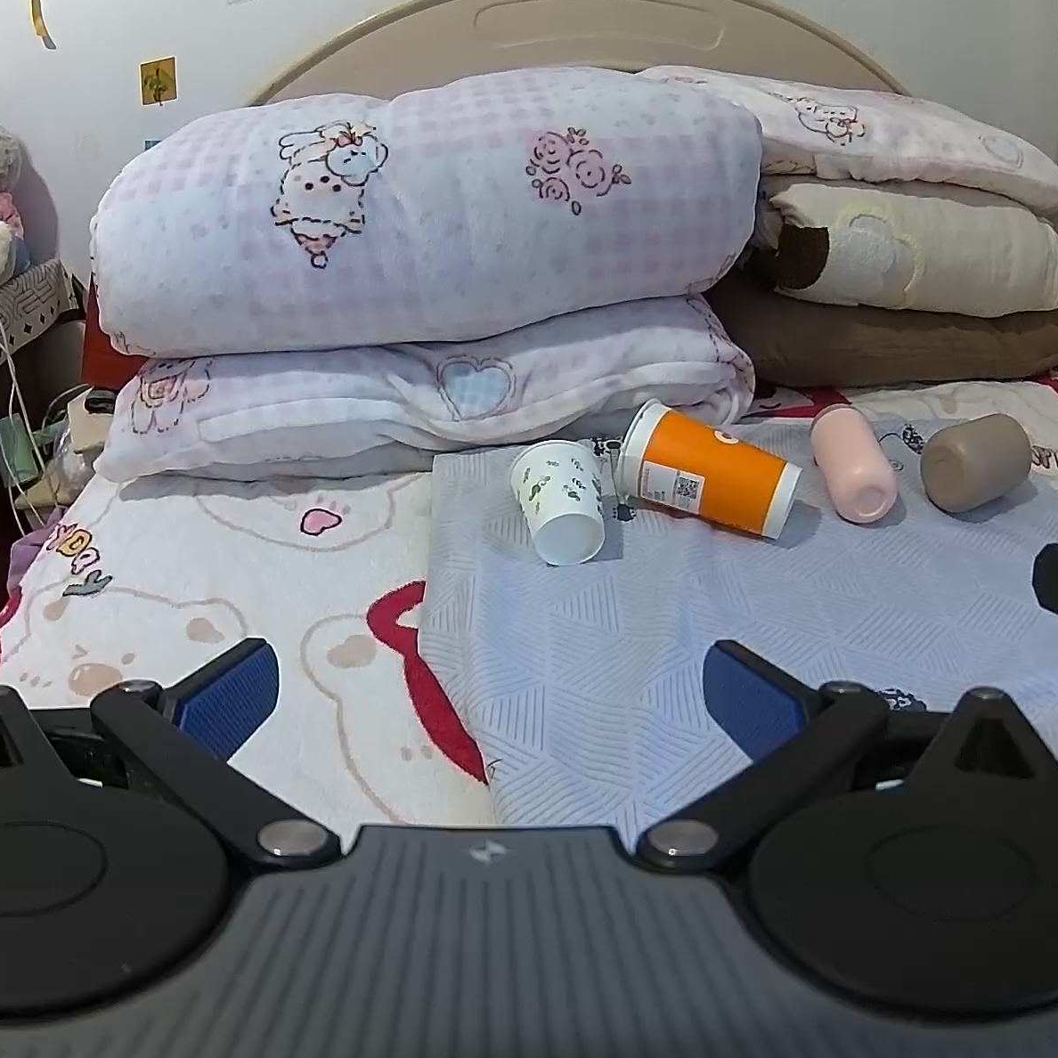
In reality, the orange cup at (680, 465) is 6.7 centimetres wide.
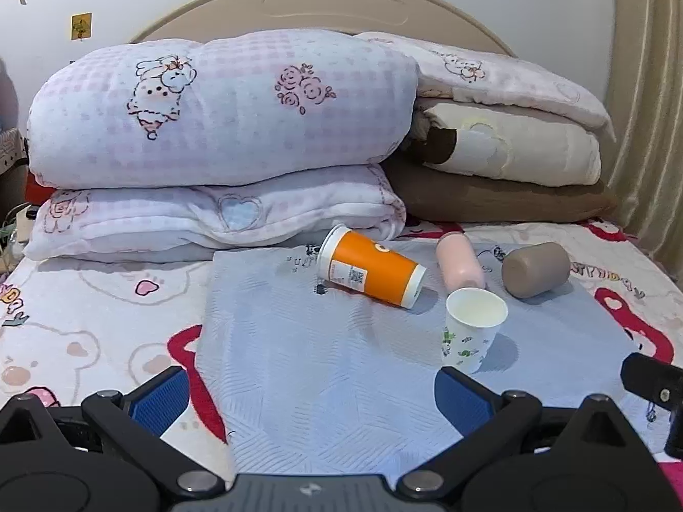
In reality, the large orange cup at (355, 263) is 6.7 centimetres wide.
